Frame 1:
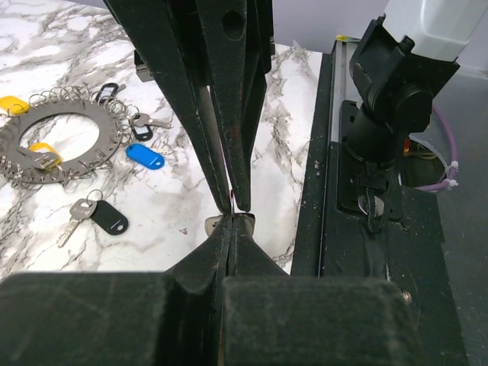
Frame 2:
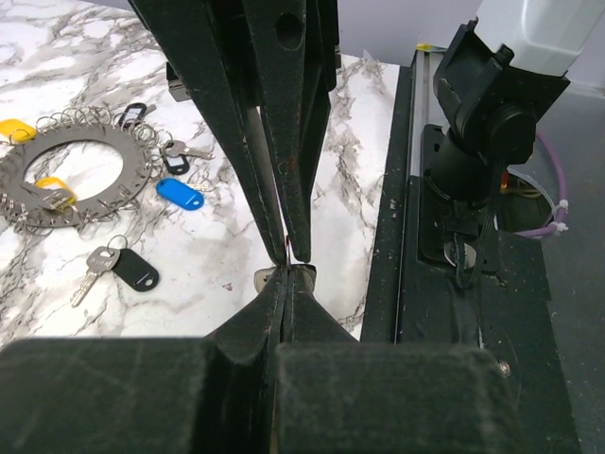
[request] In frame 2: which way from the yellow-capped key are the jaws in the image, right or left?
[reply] right
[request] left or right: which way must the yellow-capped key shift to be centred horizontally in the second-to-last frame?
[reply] right
